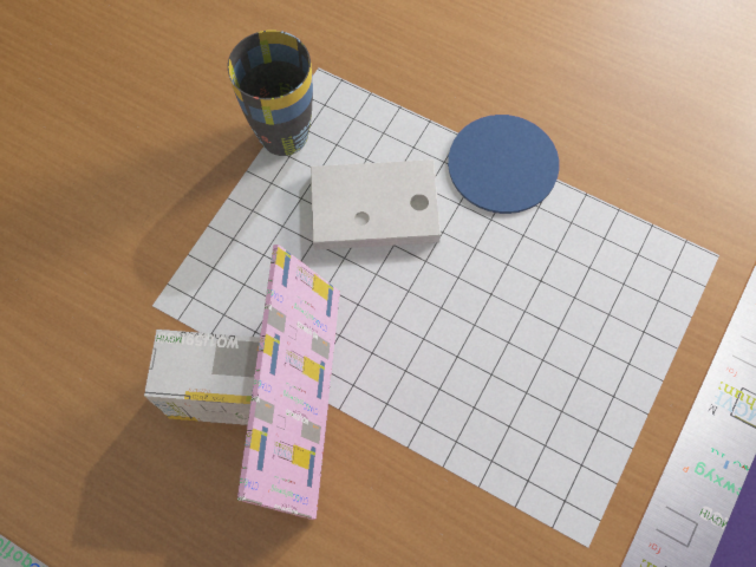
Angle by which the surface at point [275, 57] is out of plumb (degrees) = 4
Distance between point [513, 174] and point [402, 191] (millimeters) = 94
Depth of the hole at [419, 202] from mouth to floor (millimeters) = 9
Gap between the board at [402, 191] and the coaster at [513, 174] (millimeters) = 13
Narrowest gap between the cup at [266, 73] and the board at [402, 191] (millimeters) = 22
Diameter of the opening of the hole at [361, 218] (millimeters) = 12
